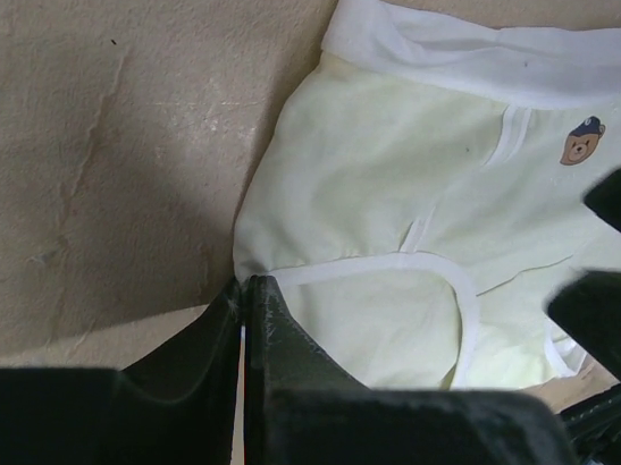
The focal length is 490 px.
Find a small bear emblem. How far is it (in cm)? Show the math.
Location: (582, 141)
Edge pixels: (569, 164), (595, 117)
Span in the image = √((595 - 569)² + (164 - 117)²) = 54 px
Physical span ≈ 2.1 cm
Distance = focal length × physical span / span in the image = 490 × 2.1 / 54 = 19.1 cm
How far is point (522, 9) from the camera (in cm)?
14.6
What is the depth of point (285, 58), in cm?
11.8
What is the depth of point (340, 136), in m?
0.14
